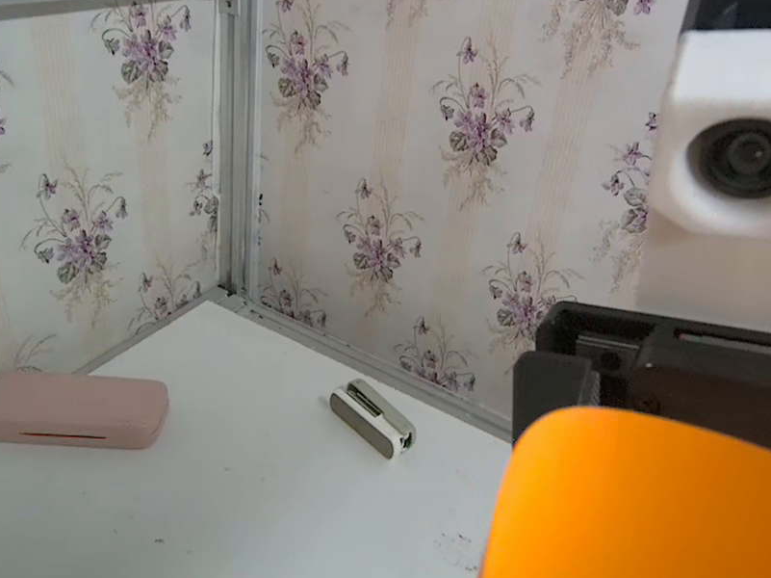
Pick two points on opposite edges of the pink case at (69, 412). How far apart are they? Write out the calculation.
Actual size ≈ 6.8 cm
Edge pixels: (67, 445), (72, 375)
Apparent size = √((72 − 67)² + (445 − 375)²) = 70 px
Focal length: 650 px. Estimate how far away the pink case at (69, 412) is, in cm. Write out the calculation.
Distance = focal length × actual size / apparent size = 650 × 6.8 / 70 = 63.1 cm
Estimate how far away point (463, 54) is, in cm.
71.9
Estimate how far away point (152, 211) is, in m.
0.783
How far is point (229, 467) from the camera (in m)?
0.650
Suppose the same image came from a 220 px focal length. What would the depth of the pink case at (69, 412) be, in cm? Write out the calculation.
Distance = focal length × actual size / apparent size = 220 × 6.8 / 70 = 21.4 cm
